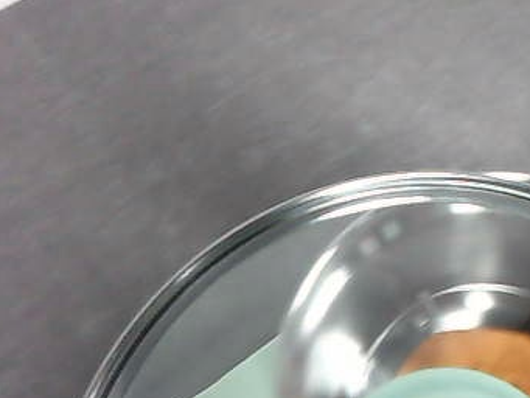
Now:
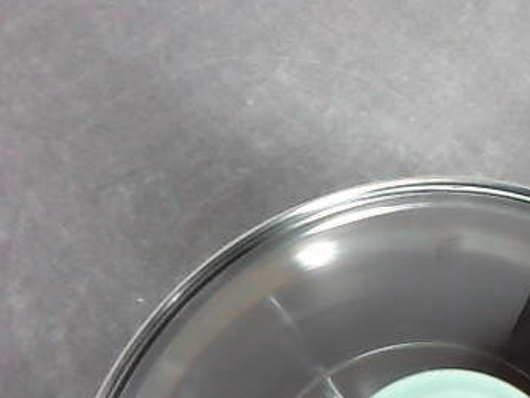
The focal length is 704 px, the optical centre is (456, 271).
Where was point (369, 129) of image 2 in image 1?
[452, 126]
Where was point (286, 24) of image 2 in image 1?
[393, 33]
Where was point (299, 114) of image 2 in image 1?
[398, 107]
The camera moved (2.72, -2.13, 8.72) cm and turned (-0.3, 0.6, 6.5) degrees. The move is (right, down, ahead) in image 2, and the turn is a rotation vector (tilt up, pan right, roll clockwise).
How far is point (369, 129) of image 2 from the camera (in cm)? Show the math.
In image 1: (452, 126)
Lens distortion: small
With the camera's turn undone = (452, 126) rotated by (0.3, -0.6, -6.5) degrees = (428, 124)
Parallax in x = 428 - 369 = 59 px
Pixels from centre = 428 - 456 = -28 px
Depth = (focal length * move right - pixels from centre * move ahead) / parallax = (704 * 2.72 - (-28) * 8.72) / 59 = (1914.88 - (-244.16)) / 59 = 2159.04 / 59 = 36.6 cm
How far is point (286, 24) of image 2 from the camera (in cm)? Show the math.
In image 1: (393, 33)
Lens distortion: small
With the camera's turn undone = (393, 33) rotated by (0.3, -0.6, -6.5) degrees = (359, 38)
Parallax in x = 359 - 286 = 73 px
Pixels from centre = 359 - 456 = -97 px
Depth = (focal length * move right - pixels from centre * move ahead) / parallax = (704 * 2.72 - (-97) * 8.72) / 73 = (1914.88 - (-845.84)) / 73 = 2760.72 / 73 = 37.8 cm
